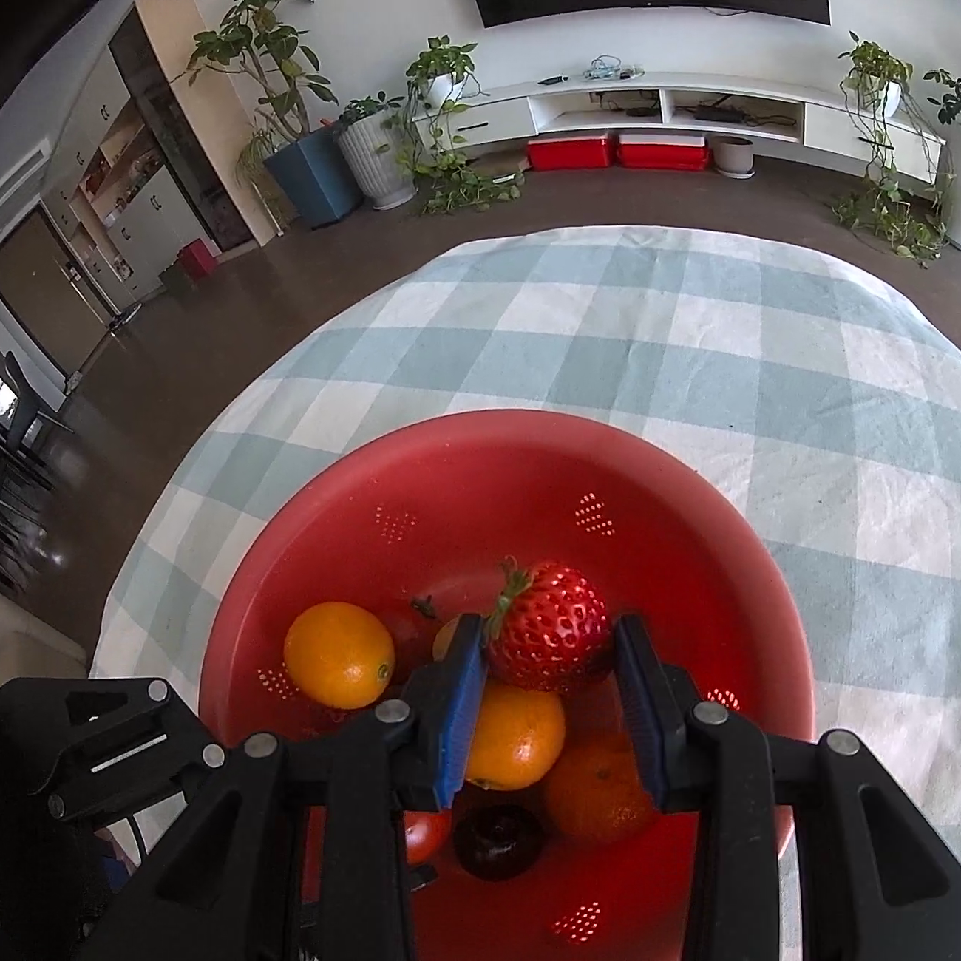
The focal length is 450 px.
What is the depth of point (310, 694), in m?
0.123
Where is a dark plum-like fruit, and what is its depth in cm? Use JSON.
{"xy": [499, 839], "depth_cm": 11.3}
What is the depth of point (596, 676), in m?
0.110
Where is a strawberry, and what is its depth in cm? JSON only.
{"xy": [551, 630], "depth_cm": 10.3}
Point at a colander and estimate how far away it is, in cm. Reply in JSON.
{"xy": [474, 472], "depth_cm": 16.0}
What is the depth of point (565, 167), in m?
1.490
